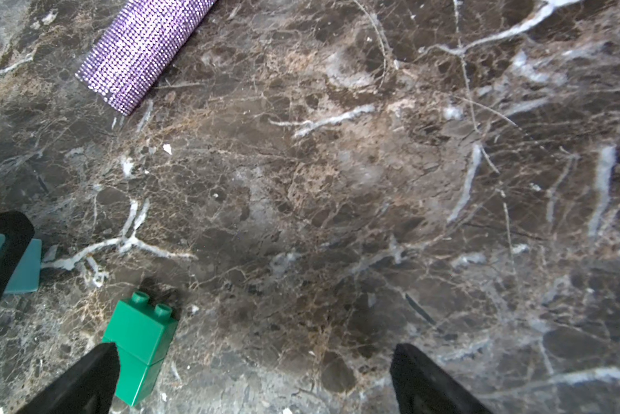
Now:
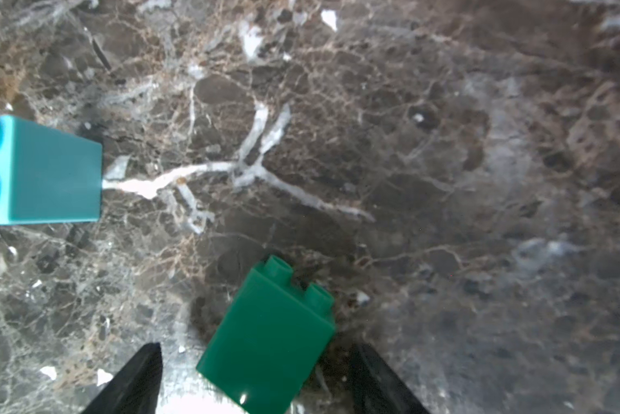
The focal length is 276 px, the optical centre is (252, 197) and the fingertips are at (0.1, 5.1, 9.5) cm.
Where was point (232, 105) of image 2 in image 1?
[117, 203]
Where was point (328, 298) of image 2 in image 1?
[168, 311]
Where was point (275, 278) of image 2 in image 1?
[136, 305]
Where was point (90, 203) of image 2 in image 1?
[32, 279]
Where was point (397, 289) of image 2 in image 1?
[213, 299]
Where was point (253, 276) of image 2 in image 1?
[119, 305]
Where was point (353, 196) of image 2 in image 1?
[185, 246]
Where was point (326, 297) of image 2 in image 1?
[166, 310]
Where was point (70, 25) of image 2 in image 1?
[25, 170]
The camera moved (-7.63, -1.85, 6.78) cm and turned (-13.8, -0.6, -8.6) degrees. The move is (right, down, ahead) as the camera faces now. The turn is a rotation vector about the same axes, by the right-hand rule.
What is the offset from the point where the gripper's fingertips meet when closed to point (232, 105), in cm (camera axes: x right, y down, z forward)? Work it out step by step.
Same point in image 1: (117, 203)
Lens distortion: small
Corrected for the turn = (117, 203) rotated by (13.8, 0.6, 8.6) degrees = (122, 115)
Parallax in x = 122 - 232 = -110 px
Pixels from centre = 122 - 252 = -130 px
Depth = (focal length × move right - pixels from centre × move ahead) / parallax = (276 × (-7.63) - (-130) × 6.78) / (-110) = (-2105.88 - (-881.4)) / (-110) = -1224.48 / (-110) = 11.1 cm
Right of the camera ≈ -0.8 cm
Down from the camera ≈ -3.5 cm
Offset = (right, down, depth) - fingertips = (-0.8, -3.5, 11.1) - (0.1, 5.1, 9.5) = (-0.9, -8.6, 1.6) cm
Between the fingers? no
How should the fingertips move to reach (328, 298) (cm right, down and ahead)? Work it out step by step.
Same point in image 1: (168, 311)
Lens distortion: small
Corrected for the turn = (168, 311) rotated by (13.8, 0.6, 8.6) degrees = (166, 227)
Parallax in x = 166 - 328 = -162 px
Pixels from centre = 166 - 252 = -86 px
Depth = (focal length × move right - pixels from centre × move ahead) / parallax = (276 × (-7.63) - (-86) × 6.78) / (-162) = (-2105.88 - (-583.08)) / (-162) = -1522.8 / (-162) = 9.4 cm
Right of the camera ≈ 2.6 cm
Down from the camera ≈ 3.2 cm
Offset = (right, down, depth) - fingertips = (2.6, 3.2, 9.4) - (0.1, 5.1, 9.5) = (2.5, -1.9, -0.1) cm
Between the fingers? maybe
